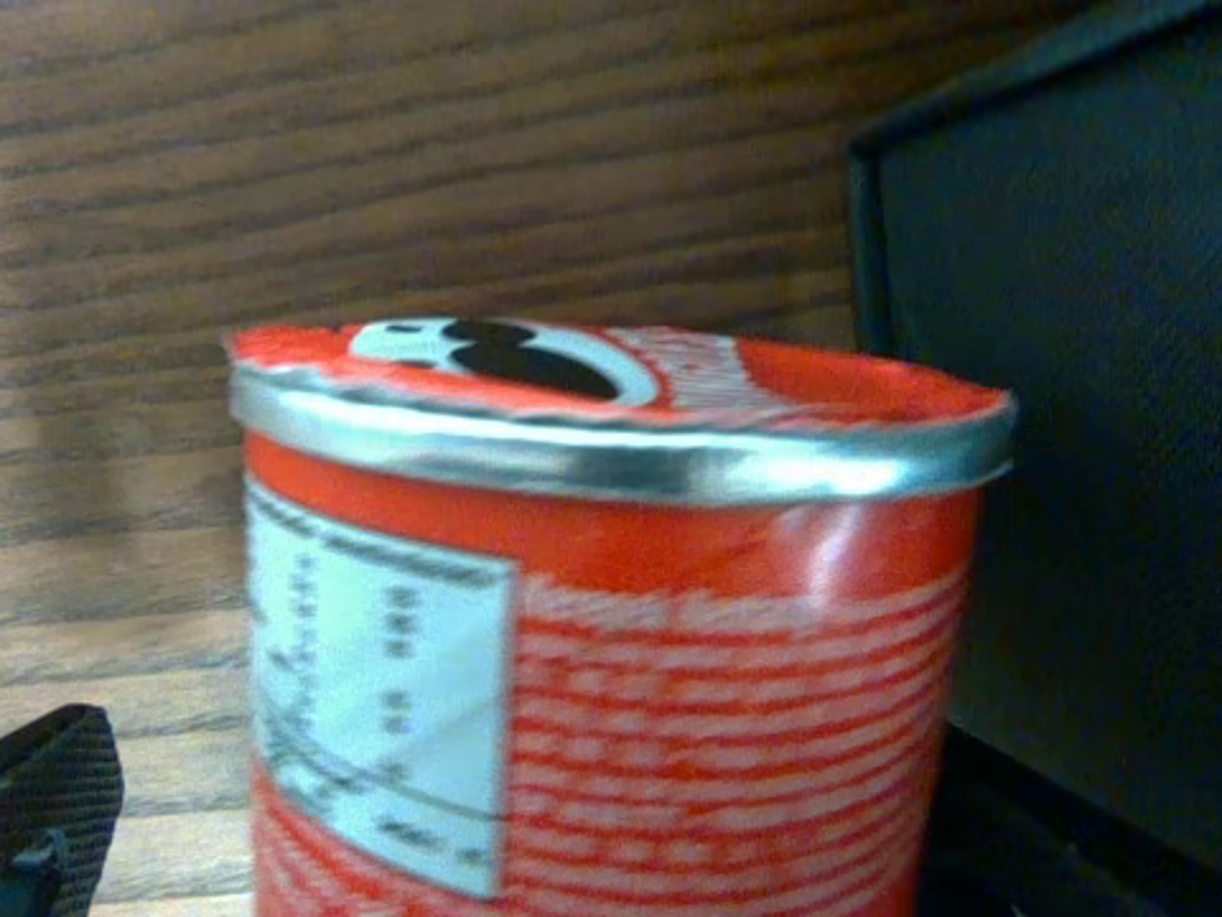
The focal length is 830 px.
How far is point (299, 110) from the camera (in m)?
0.108
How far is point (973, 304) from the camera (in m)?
0.094
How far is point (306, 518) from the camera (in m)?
0.062
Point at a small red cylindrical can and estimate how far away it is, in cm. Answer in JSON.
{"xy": [617, 531], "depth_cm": 5.4}
